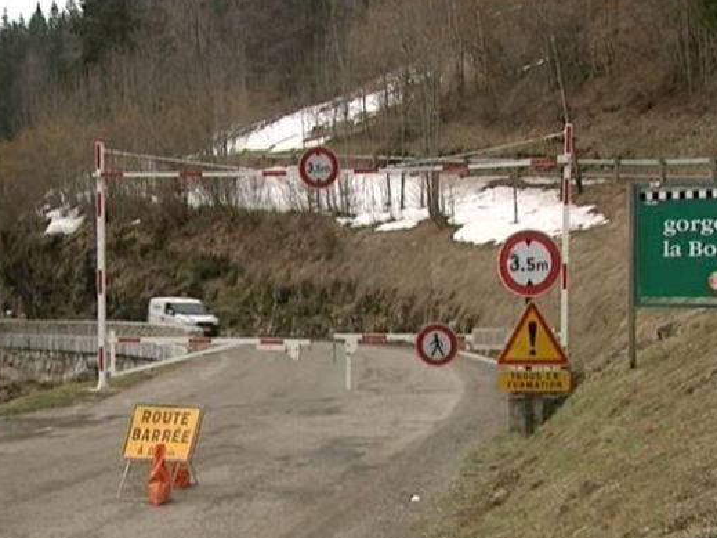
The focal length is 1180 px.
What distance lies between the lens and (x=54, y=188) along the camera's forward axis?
248 ft

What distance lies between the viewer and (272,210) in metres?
60.5

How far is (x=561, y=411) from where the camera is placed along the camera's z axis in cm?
1353

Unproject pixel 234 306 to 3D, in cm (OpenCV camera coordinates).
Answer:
(-575, 172, 5481)

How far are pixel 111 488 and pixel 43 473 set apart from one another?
5.21 ft

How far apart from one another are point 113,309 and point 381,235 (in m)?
17.1

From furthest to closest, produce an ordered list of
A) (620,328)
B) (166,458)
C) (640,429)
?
(620,328) → (166,458) → (640,429)

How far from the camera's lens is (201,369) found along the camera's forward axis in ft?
93.1

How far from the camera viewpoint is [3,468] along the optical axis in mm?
13996

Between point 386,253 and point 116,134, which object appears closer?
point 386,253

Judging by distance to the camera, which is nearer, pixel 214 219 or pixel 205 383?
pixel 205 383

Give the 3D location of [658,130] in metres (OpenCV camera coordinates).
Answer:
(12.54, -5.78, 49.36)

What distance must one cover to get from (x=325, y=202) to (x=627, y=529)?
51579mm

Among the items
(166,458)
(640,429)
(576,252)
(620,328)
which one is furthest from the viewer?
(576,252)

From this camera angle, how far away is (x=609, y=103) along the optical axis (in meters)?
55.4

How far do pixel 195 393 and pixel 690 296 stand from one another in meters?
12.4

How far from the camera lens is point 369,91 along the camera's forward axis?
230 feet

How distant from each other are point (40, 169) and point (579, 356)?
61312mm

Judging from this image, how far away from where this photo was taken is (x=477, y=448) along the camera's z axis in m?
13.9

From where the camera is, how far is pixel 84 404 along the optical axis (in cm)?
2036

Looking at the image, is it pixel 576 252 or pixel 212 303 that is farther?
pixel 212 303

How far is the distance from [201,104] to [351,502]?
5847 centimetres

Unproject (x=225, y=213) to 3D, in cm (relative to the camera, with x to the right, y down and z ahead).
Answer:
(-704, -293, 6296)
